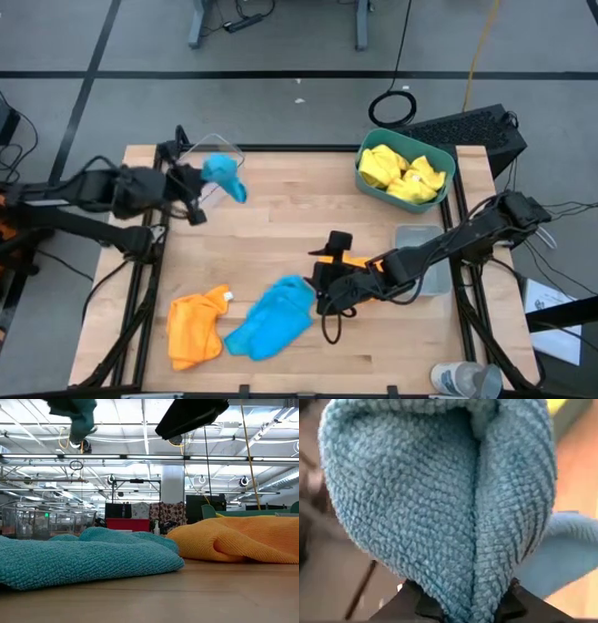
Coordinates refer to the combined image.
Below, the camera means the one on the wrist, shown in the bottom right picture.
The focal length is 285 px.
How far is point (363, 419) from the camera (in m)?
0.077
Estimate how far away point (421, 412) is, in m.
0.075
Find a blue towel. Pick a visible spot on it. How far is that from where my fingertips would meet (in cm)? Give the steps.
Where the fingertips would meet: at (453, 566), depth ≈ 11.0 cm
Blue towel: at (475, 618), depth ≈ 7.0 cm
Forward = object depth - fingertip depth = 7.0 - 11.0 = -4.0 cm
Right of the fingertips ≈ 0.2 cm
Down from the fingertips ≈ 0.6 cm
Total distance = √(forward² + right² + down²) = √((-4.0)² + 0.2² + 0.6²) = 4.0 cm
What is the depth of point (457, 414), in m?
0.079
